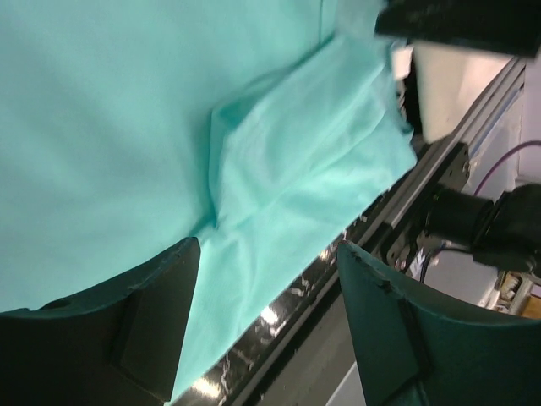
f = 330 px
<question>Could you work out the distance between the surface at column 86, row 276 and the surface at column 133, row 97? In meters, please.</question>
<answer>It comes to 0.096 meters.</answer>
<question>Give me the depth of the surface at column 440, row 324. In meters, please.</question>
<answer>About 0.062 meters from the camera.</answer>
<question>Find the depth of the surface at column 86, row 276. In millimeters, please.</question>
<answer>I'd say 174 millimeters.</answer>
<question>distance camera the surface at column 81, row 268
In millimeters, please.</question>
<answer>It's 171 millimeters away.</answer>
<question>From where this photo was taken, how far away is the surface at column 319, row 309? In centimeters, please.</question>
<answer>Estimated at 33.1 centimeters.</answer>
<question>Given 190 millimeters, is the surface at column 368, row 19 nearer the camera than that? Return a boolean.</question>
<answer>false</answer>
